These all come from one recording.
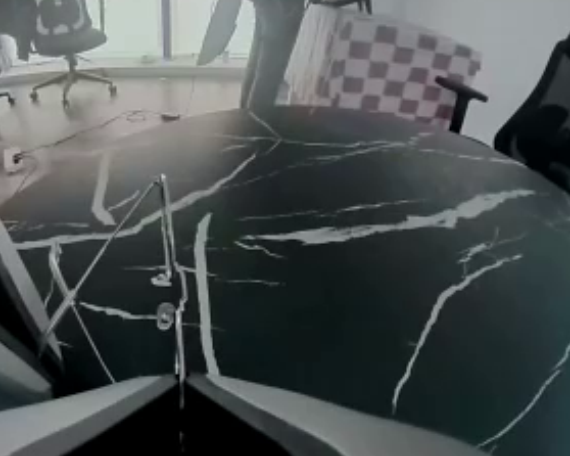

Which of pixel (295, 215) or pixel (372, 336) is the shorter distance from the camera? pixel (372, 336)
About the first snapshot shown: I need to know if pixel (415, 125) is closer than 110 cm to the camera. yes
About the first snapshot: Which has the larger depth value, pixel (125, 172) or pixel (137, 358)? pixel (125, 172)
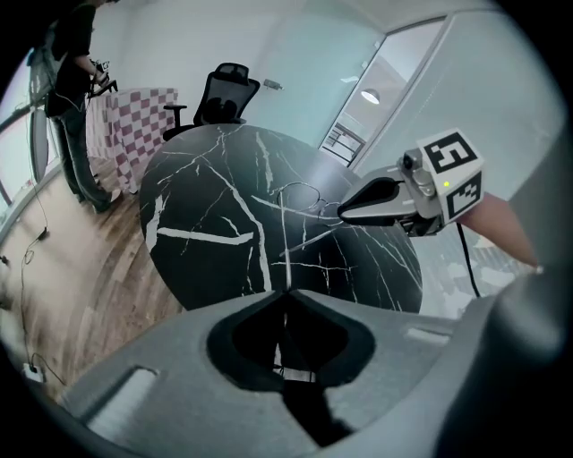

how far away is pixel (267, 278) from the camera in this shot 12.9 cm
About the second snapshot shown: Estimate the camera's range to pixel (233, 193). 18.7 cm
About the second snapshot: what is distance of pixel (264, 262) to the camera 14.0 cm
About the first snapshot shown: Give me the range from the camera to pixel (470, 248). 25.5 cm
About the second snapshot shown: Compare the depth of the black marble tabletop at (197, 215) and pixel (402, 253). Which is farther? pixel (402, 253)
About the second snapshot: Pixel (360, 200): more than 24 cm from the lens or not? no
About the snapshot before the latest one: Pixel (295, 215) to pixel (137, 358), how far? 14.8 cm
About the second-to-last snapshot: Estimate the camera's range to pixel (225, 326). 15.7 cm
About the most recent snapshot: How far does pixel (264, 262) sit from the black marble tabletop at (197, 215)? 9.5 cm
